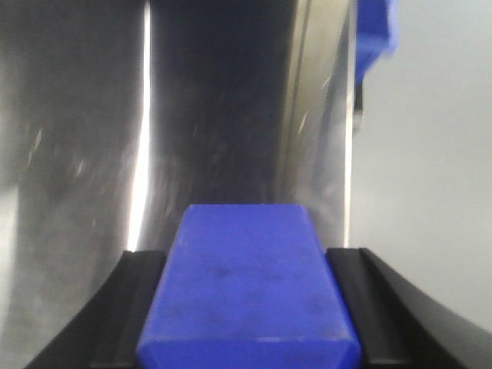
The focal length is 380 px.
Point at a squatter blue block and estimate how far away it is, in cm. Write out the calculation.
Location: (248, 299)
Edges: (158, 287), (337, 287)
Apparent size = 337 - 158 = 179 px
True size ≈ 4.0 cm
Distance = focal length × true size / apparent size = 380 × 4.0 / 179 = 8.5 cm
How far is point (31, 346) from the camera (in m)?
0.22
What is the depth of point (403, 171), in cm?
95.4
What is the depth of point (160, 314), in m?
0.08
